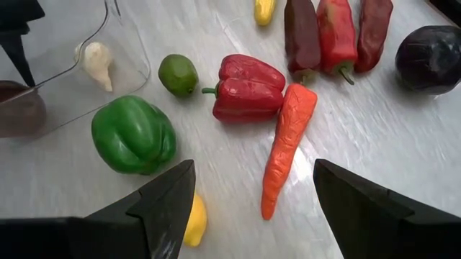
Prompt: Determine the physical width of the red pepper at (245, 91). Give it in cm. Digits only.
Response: 6.8

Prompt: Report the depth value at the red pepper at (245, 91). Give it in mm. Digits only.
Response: 233

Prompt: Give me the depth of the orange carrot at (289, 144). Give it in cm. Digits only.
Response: 23.8

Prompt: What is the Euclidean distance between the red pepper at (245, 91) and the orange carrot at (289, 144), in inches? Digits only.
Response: 2.7

